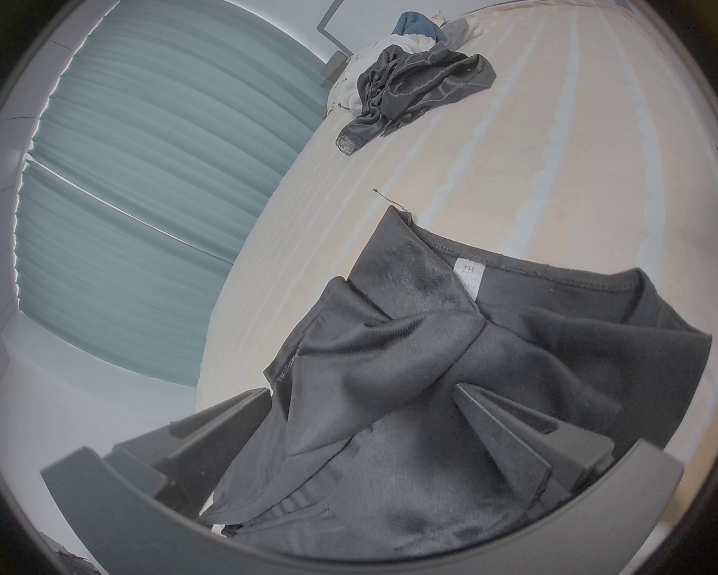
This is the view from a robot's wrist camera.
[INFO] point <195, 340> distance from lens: 62.6 inches
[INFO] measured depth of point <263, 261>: 20.3 inches
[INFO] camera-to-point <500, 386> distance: 3.0 inches
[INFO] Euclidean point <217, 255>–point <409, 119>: 64.8 inches
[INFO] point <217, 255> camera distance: 54.0 inches
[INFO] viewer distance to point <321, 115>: 49.6 inches
